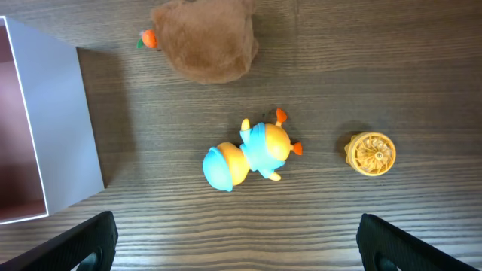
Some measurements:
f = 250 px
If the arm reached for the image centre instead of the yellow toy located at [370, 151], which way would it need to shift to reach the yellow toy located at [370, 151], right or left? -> Right.
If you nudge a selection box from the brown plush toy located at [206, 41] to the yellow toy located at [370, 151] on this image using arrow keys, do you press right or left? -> Right.
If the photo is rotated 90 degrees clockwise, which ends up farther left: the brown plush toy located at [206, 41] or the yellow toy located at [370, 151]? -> The yellow toy.
